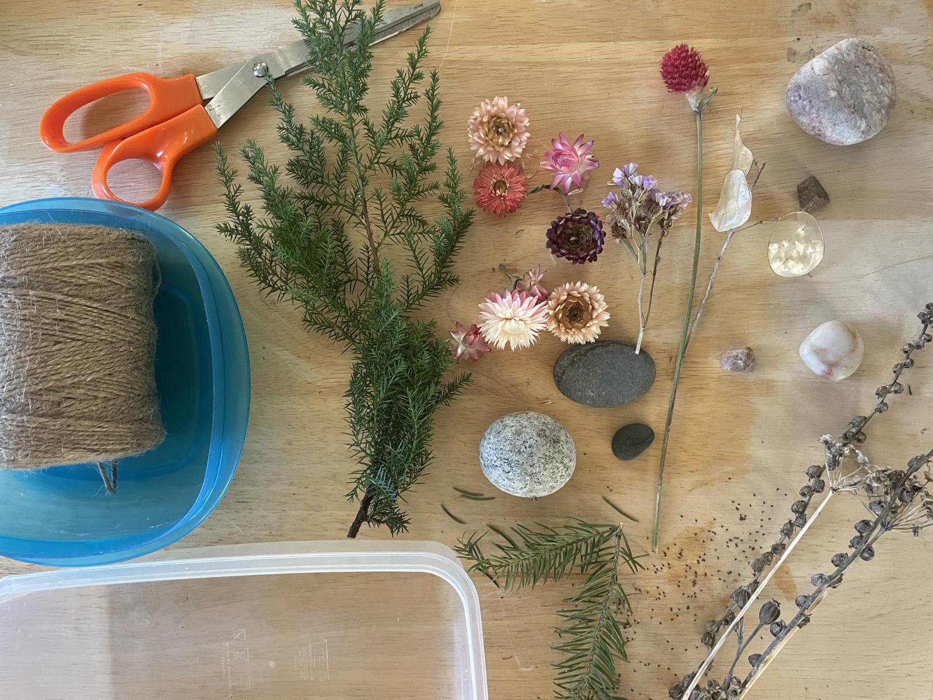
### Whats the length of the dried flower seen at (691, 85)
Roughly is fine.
The span of the dried flower seen at (691, 85) along its longest direction is 247 mm.

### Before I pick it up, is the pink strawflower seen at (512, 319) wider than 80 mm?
no

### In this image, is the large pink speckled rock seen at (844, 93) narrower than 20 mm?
no

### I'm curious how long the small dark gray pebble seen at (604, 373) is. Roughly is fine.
A ruler laid along the small dark gray pebble seen at (604, 373) would read about 52 mm.

